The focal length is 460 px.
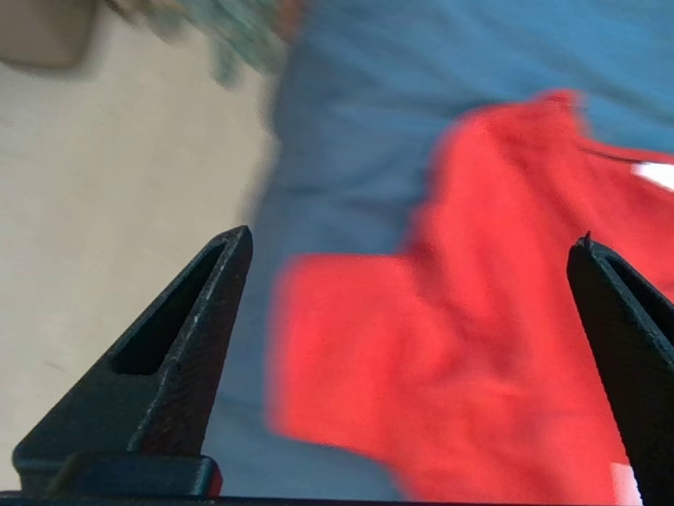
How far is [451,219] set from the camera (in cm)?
24.6

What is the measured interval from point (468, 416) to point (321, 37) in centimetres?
26.0

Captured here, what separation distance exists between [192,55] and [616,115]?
0.94m

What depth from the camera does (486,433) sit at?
228 mm

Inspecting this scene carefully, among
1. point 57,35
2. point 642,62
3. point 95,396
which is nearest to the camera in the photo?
point 95,396

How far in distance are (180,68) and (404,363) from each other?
954mm

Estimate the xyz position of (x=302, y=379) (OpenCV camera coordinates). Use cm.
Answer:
(-1.7, 6.4, 23.3)

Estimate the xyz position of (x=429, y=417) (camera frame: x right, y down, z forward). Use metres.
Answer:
(0.048, 0.085, 0.230)

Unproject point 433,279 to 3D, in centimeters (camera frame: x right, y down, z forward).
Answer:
(5.2, 1.4, 24.0)

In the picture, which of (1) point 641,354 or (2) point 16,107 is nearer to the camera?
(1) point 641,354

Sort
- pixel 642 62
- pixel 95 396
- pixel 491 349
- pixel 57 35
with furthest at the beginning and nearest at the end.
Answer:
pixel 57 35
pixel 642 62
pixel 491 349
pixel 95 396

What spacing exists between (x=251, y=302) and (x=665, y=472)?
0.23 m

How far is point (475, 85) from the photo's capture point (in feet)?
0.92

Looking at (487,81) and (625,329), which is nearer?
(625,329)

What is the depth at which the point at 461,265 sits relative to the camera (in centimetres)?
24.2

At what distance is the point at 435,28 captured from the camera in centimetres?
28.7

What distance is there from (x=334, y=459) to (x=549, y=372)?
12.6 centimetres

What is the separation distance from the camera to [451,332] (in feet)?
0.75

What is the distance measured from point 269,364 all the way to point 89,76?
930 millimetres

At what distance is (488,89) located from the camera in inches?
10.99

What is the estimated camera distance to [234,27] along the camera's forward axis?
1041mm

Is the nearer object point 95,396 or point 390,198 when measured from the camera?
point 95,396

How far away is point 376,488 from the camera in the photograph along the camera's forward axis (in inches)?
9.11
